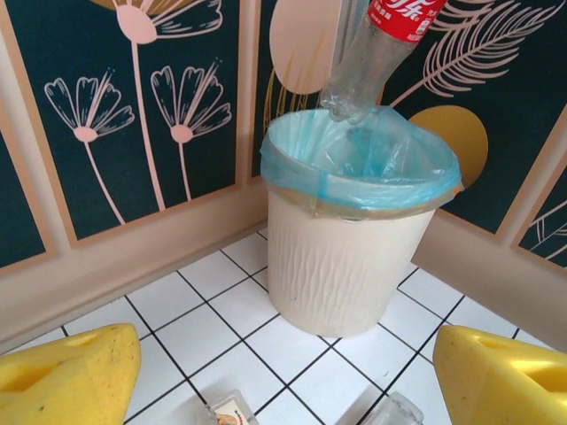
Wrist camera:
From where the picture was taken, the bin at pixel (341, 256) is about forty-five centimetres away.
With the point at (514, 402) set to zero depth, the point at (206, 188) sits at sixty-one centimetres.
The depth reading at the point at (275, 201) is forty-eight centimetres.
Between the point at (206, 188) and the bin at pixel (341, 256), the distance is thirty-three centimetres.
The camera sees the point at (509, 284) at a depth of sixty-eight centimetres.
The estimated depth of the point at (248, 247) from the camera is seventy-four centimetres.
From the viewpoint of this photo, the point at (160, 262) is sixty-seven centimetres away.
